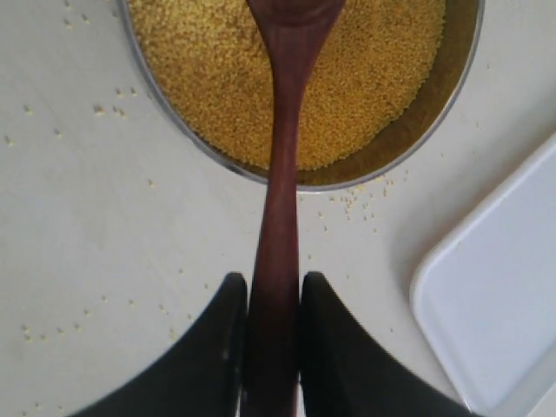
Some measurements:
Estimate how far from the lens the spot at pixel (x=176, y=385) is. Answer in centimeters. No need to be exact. 7 centimeters.
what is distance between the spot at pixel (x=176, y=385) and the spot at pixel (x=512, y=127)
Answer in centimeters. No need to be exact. 29 centimeters.
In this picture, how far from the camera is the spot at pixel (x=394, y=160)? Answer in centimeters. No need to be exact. 17 centimeters.
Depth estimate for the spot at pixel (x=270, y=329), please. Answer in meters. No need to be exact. 0.10 meters.
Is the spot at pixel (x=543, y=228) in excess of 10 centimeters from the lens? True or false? True.
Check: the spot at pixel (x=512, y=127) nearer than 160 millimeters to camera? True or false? False.
